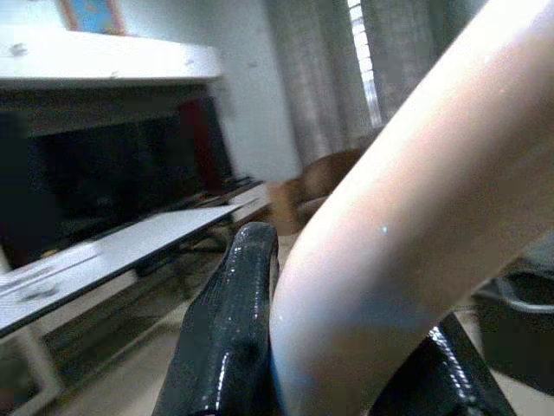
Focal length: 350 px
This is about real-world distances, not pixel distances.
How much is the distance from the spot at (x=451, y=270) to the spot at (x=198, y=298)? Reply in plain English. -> The distance is about 4.6 centimetres.
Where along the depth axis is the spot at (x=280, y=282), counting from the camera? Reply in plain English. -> Close to 6.3 centimetres.
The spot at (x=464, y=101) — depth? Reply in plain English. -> About 5.6 centimetres.
